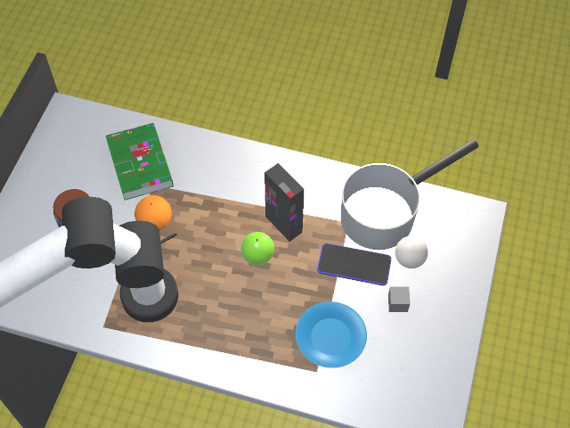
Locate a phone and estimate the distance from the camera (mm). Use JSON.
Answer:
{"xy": [354, 264], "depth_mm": 1946}

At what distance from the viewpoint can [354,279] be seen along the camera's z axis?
1.930 metres

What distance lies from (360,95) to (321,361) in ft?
5.709

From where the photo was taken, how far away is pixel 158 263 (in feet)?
5.605

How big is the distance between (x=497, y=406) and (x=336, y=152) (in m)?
1.061

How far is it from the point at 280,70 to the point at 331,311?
1735mm

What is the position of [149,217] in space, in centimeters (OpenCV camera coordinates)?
(-29.5, 0.7, 193.5)

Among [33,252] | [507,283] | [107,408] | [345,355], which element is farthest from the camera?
[507,283]

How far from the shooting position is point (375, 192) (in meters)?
2.046

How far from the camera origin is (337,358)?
6.007 feet

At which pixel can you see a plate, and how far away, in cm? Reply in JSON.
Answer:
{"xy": [330, 334], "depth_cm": 186.5}

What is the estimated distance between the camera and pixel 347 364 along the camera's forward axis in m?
1.819

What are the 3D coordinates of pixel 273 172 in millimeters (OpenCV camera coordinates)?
(-23, -86, 1858)

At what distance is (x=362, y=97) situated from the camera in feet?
11.076

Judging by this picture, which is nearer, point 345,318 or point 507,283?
point 345,318

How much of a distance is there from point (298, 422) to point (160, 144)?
108.2cm

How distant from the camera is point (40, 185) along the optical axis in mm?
2056

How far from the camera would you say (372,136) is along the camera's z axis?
10.770ft

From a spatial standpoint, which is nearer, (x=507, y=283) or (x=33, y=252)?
(x=33, y=252)
